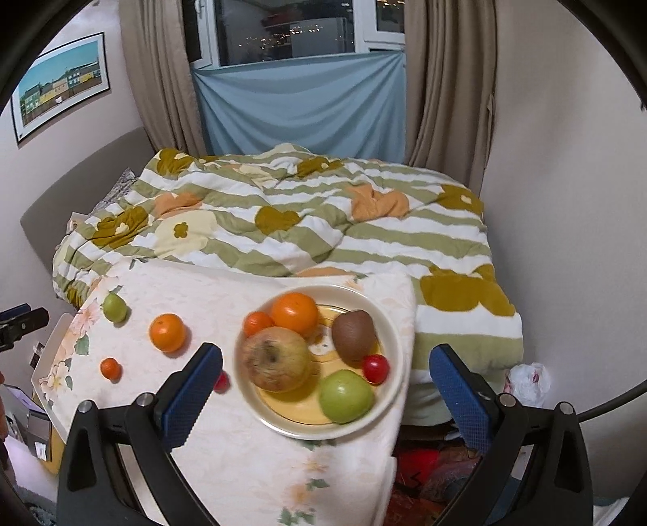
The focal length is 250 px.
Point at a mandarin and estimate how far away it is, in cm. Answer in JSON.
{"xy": [258, 322], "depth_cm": 28.1}
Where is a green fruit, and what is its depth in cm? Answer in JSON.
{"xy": [346, 395], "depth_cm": 21.6}
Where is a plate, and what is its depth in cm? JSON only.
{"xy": [394, 336], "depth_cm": 27.6}
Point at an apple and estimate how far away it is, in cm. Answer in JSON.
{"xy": [277, 358], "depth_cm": 23.2}
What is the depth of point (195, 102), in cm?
110.2
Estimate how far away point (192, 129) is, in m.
1.218
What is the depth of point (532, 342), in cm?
53.8
